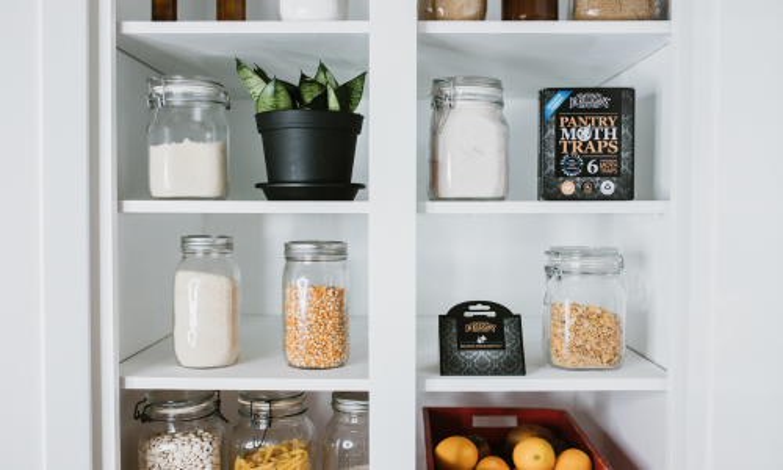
Q1. Looking at the clear glass container @ (207,303), how wide is it (mm)?
A1. 90

Q2. The glass jar of dried beans @ (315,304), length end to end (mm)?
A2. 170

Q3. Any idea how wide the jar with metal clamp closure @ (584,309) is (mm)?
A3. 110

Q4. The clear glass container @ (207,303) — how long is it (mm)?
A4. 179

